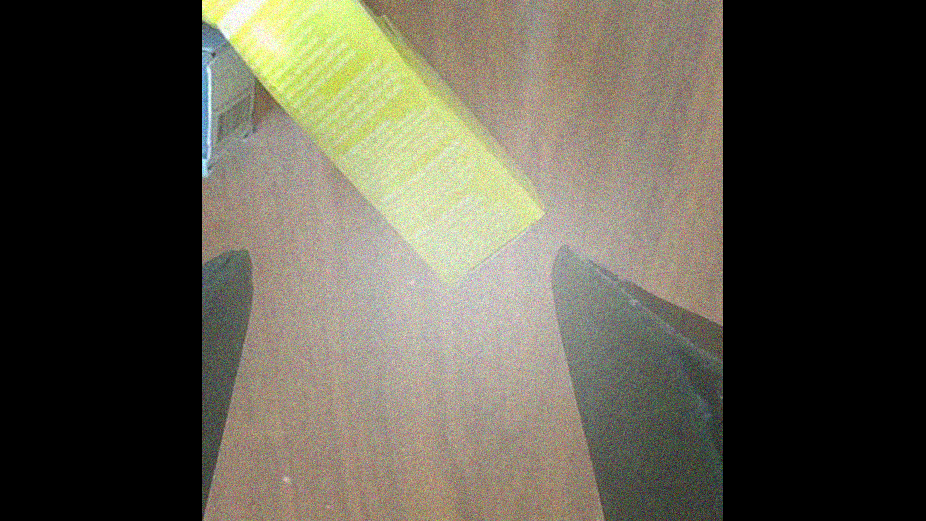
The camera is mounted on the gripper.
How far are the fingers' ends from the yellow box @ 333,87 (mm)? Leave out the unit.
45
